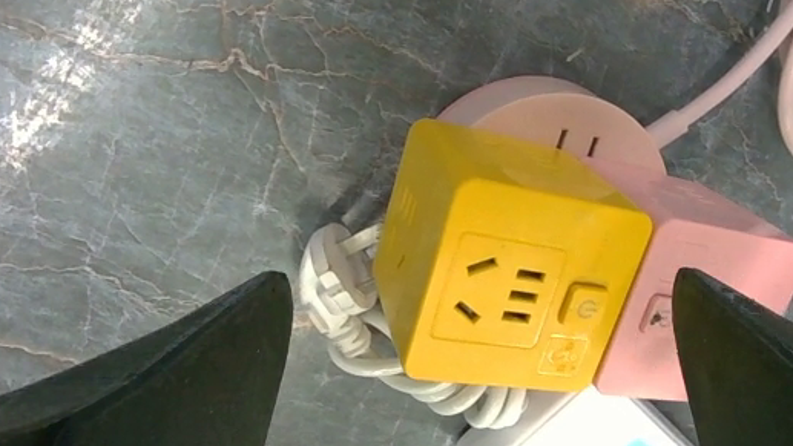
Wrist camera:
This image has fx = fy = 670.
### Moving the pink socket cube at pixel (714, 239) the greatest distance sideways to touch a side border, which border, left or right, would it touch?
Left.

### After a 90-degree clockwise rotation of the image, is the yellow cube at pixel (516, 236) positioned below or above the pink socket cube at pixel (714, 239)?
Above.

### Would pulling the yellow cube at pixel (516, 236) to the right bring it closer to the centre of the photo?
No.

